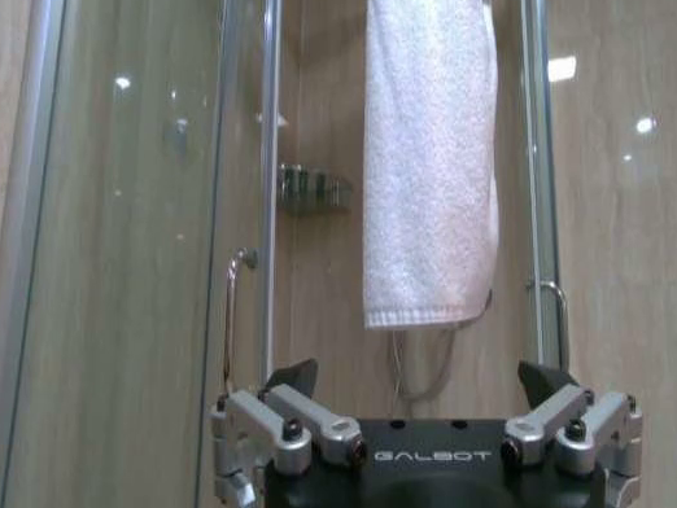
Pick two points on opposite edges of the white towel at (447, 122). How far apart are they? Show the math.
Physical span: about 15.7 cm
Edge pixels: (366, 122), (493, 122)
Apparent span = 493 - 366 = 127 px
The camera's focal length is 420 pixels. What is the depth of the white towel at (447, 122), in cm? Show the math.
Depth = focal length * physical span / apparent span = 420 * 15.7 / 127 = 51.9 cm
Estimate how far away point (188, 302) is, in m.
0.556
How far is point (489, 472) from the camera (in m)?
0.114
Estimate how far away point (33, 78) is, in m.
0.688
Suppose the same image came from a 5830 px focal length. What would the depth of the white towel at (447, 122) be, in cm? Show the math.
Depth = focal length * physical span / apparent span = 5830 * 15.7 / 127 = 720.7 cm
